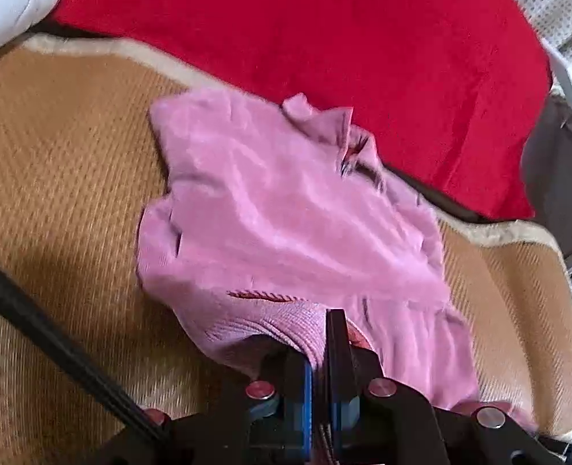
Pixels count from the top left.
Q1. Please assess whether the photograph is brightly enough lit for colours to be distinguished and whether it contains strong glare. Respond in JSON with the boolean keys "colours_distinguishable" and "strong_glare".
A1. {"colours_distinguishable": true, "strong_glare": false}

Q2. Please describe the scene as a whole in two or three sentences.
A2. A pink garment with a collar-like opening lies folded on a tan, woven-textured surface with a pale border. A large expanse of red fabric occupies the area beyond it. At the bottom of the view, black gripper parts with reddish round fittings meet a raised portion of the pink fabric.

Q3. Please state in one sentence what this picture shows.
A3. The picture shows a folded pink garment lying on a tan woven surface, with a dark gripper in the foreground and red fabric behind.

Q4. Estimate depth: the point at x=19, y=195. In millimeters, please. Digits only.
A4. 216

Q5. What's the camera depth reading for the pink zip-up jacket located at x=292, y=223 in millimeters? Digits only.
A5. 331

